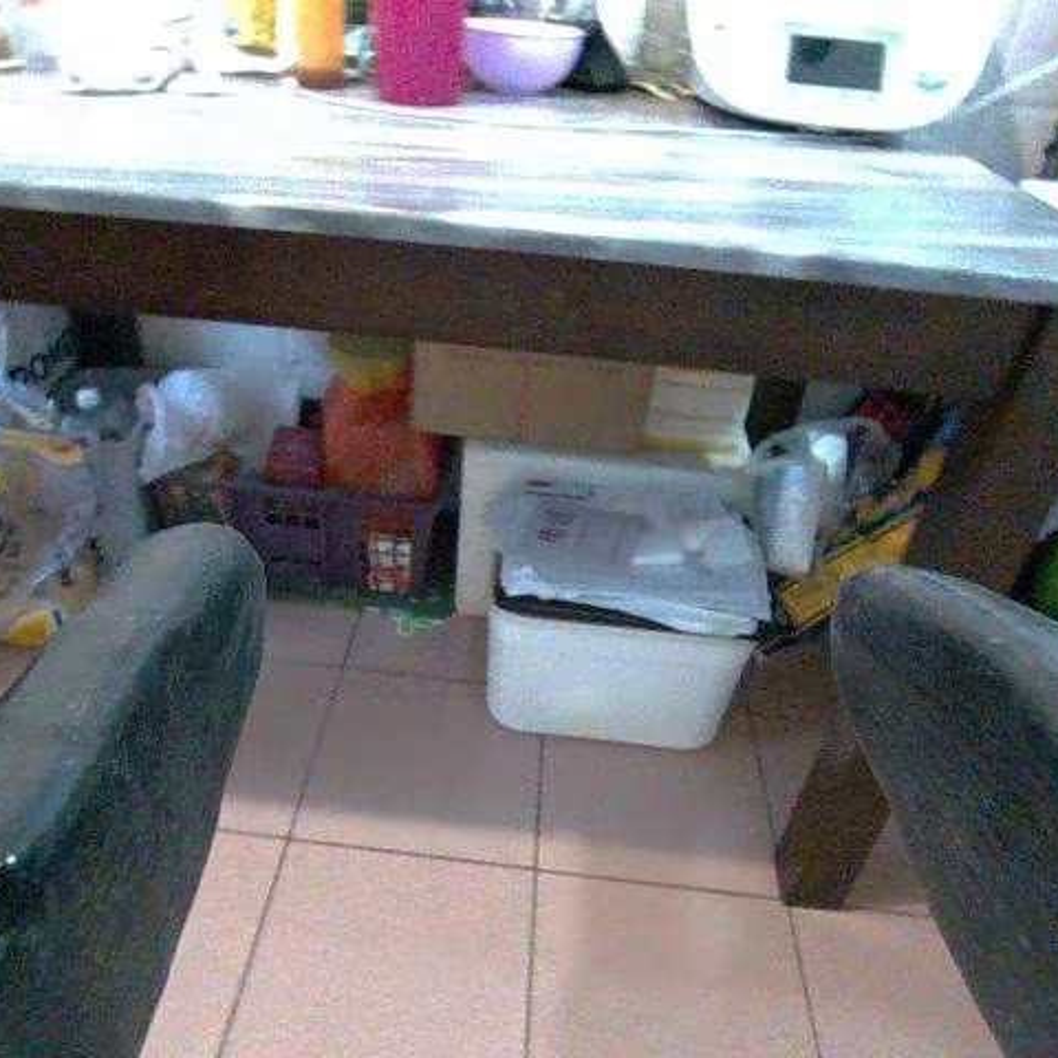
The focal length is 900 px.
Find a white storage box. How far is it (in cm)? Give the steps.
Position in the image: (565, 677)
Edges: (491, 664), (731, 700)
Apparent size = √((731 - 491)² + (700 - 664)²) = 243 px
Physical size ≈ 28.8 cm
Depth = focal length · physical size / apparent size = 900 · 28.8 / 243 = 106.7 cm
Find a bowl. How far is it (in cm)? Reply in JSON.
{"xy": [516, 56], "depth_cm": 92.2}
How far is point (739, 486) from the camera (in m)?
1.138
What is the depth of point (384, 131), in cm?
74.6
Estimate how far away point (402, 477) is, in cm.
122.9
